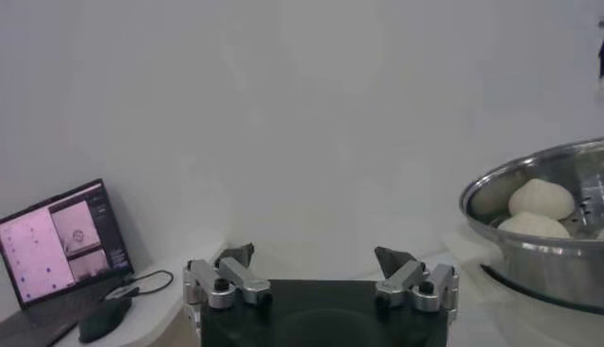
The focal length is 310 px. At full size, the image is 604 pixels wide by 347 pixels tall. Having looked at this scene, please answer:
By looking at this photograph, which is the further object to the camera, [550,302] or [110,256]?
[110,256]

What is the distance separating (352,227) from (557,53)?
542mm

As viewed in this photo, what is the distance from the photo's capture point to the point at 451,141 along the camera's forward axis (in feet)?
2.194

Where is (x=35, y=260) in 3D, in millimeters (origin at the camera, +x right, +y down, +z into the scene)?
(-709, 227, 813)

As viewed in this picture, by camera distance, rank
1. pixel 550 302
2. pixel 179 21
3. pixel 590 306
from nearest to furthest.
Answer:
pixel 590 306 → pixel 550 302 → pixel 179 21

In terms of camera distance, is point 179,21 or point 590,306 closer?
point 590,306

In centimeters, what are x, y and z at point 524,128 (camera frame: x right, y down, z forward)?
(45.8, -9.6, 63.8)

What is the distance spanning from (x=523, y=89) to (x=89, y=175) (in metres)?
1.037

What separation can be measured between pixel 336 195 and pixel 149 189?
47.5 centimetres

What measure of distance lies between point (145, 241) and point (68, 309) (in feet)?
0.690

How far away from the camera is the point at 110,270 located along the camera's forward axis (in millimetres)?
779

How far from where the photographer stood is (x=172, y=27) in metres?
0.707

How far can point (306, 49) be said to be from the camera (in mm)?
676

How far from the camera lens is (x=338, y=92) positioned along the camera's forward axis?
26.95 inches

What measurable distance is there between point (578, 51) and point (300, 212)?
2.123 feet

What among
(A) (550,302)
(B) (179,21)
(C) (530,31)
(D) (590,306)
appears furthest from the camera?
(B) (179,21)

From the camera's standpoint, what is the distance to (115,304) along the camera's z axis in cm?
54.1

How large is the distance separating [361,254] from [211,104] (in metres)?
0.504

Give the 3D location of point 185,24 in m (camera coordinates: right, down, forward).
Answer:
(-0.269, -0.343, 0.701)

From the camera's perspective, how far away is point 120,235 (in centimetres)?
77.4

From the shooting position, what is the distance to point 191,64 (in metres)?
0.717

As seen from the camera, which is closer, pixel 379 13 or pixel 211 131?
pixel 379 13

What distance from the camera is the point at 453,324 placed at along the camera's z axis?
0.518 meters
